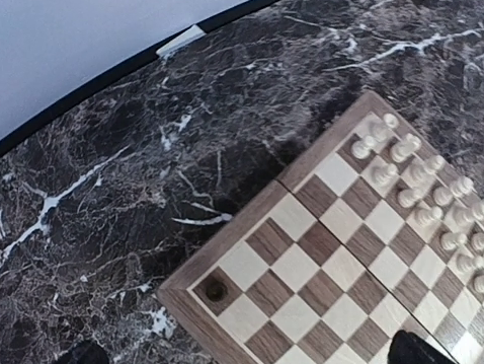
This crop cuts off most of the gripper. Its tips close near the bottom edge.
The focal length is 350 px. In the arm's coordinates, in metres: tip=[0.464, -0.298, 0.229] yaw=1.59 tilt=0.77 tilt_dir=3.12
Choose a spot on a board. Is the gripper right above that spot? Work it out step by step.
Board: pixel (298, 296)
Spot straight below the gripper: (240, 323)
Gap right in the picture ~ 0.048 m
Gap up in the picture ~ 0.020 m
Picture right, in the arm's axes = (cos(yaw), sin(yaw)) = (cos(1.59), sin(1.59)) = (-0.019, 1.000)
Picture up, in the arm's axes = (-sin(yaw), cos(yaw)) = (-1.000, -0.019)
Move = gap right * picture right + gap up * picture up = 0.048 * (-0.019, 1.000) + 0.020 * (-1.000, -0.019) = (-0.021, 0.048) m
New position = tip + move = (0.464, -0.298) + (-0.021, 0.048) = (0.443, -0.250) m
Distance to move = sqrt((-0.021)**2 + 0.048**2) = 0.052 m
Lined up (within 0.02 m)? 0.052 >= 0.02, so no
